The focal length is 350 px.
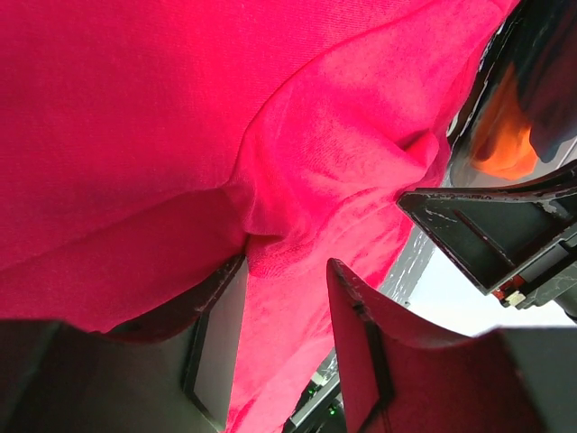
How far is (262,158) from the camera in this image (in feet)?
0.382

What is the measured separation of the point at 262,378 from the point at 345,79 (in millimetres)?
199

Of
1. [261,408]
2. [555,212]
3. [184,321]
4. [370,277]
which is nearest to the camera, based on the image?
[184,321]

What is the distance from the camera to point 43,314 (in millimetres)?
90

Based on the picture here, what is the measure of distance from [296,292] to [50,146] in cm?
16.0

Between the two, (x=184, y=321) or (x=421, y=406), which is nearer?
(x=421, y=406)

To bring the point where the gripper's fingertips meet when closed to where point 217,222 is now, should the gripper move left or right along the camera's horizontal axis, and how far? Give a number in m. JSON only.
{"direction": "left", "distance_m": 0.024}

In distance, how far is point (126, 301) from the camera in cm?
11.0

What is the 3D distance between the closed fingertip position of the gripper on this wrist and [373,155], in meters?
0.064

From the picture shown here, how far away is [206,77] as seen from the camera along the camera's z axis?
8.7cm

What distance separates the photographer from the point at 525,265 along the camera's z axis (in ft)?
0.672

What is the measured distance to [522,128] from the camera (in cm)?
32.6

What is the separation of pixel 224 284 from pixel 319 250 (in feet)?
0.299

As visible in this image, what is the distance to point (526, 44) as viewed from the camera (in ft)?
0.990

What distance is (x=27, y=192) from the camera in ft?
0.236

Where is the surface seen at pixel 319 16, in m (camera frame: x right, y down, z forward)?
(0.009, -0.060, 0.103)

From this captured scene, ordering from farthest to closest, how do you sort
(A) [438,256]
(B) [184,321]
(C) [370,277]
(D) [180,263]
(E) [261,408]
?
(A) [438,256], (C) [370,277], (E) [261,408], (D) [180,263], (B) [184,321]

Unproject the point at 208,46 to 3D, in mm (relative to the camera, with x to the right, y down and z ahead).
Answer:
(-20, -42, 84)

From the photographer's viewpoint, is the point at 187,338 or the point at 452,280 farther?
the point at 452,280

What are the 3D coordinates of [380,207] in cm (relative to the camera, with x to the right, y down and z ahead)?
(6.0, -0.8, 23.3)

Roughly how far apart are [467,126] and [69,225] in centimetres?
34.9

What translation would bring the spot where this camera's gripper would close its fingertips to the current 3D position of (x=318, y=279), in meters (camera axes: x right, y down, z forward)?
(0.020, 0.019, 0.075)

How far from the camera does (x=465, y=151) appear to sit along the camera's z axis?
1.150 feet

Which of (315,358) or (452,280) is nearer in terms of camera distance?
(315,358)

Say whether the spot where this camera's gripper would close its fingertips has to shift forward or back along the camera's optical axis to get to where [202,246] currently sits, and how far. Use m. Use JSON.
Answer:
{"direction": "back", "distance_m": 0.024}
